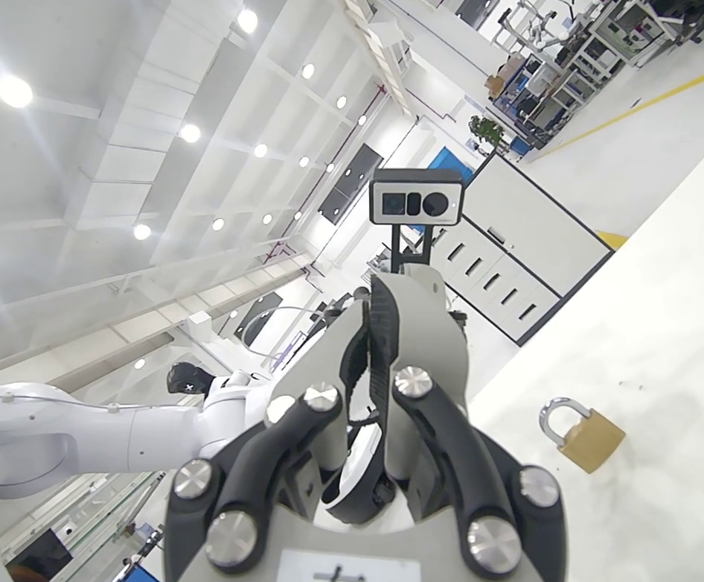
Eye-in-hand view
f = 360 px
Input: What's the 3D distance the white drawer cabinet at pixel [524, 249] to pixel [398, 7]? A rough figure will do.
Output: 4.9 metres.
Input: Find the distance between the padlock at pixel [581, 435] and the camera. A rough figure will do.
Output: 0.3 metres.
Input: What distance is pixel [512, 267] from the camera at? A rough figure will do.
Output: 2.0 metres.
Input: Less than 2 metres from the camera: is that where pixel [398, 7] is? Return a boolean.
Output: False
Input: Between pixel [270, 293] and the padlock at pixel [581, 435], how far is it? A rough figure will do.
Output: 6.3 metres.
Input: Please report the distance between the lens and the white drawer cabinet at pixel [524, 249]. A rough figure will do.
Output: 2.0 metres.
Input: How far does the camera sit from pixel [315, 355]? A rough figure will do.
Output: 0.1 metres.
